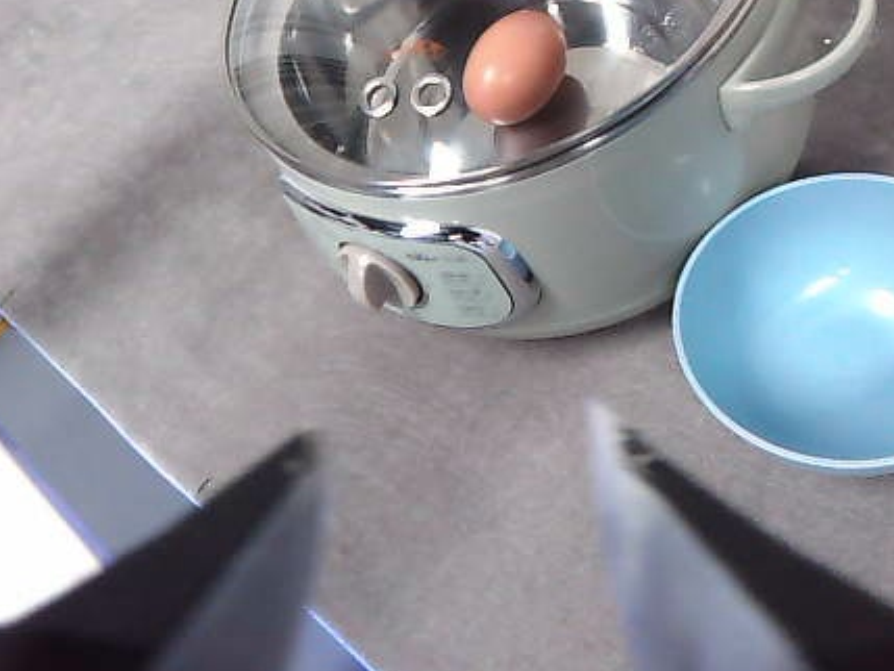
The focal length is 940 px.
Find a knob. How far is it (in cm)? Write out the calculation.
Position in the image: (378, 282)
Opposite edges: (341, 264), (417, 302)
Size in the image = √((417 - 341)² + (302 - 264)²) = 85 px
True size ≈ 3.5 cm
Distance from the camera = focal length × true size / size in the image = 940 × 3.5 / 85 = 38.7 cm
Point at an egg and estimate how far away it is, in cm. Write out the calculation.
Position in the image: (517, 57)
Opposite edges: (473, 110), (557, 26)
Size in the image = √((557 - 473)² + (110 - 26)²) = 119 px
True size ≈ 5.4 cm
Distance from the camera = focal length × true size / size in the image = 940 × 5.4 / 119 = 42.7 cm
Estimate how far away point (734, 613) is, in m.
0.086
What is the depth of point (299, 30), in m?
0.446
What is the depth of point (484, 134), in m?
0.473
